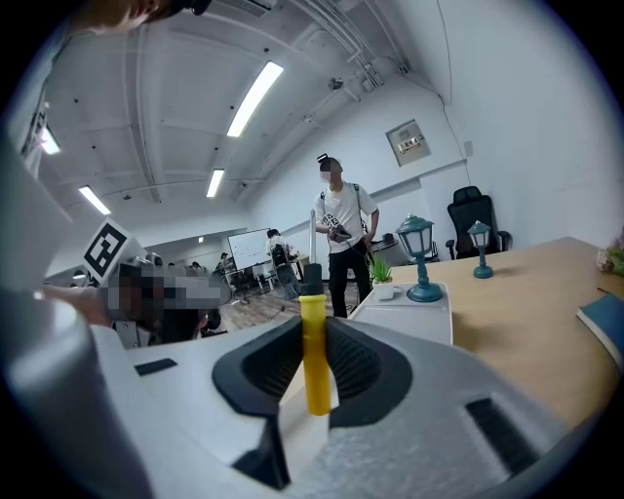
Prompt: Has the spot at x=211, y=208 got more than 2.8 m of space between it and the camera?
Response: Yes

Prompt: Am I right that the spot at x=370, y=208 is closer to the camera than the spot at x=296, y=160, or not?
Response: Yes

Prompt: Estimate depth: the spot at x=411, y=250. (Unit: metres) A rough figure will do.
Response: 0.3 m

